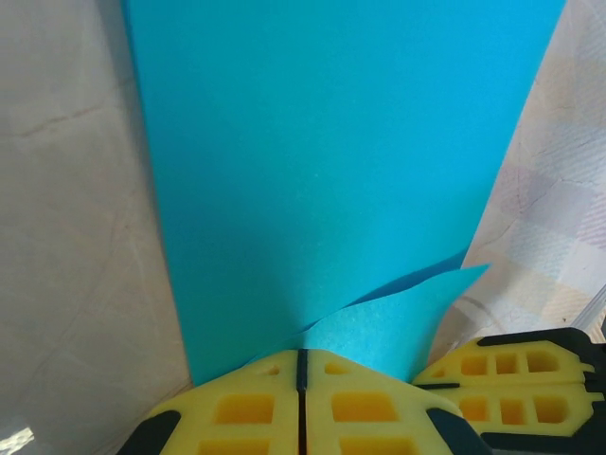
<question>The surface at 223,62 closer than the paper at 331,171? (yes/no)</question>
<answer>yes</answer>
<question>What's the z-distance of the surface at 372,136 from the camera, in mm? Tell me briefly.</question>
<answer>The surface at 372,136 is at a depth of 77mm.</answer>
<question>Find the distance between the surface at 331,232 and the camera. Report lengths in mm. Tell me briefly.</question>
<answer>From the lens, the surface at 331,232 is about 82mm away.</answer>
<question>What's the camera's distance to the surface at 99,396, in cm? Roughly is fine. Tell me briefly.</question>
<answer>The surface at 99,396 has a depth from the camera of 6cm.</answer>
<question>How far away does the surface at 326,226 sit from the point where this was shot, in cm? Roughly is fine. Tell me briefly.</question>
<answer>From the viewpoint of this photo, the surface at 326,226 is 8cm away.</answer>
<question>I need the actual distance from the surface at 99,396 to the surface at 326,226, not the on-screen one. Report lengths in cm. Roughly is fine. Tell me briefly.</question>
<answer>Between the surface at 99,396 and the surface at 326,226, the distance is 5cm.</answer>
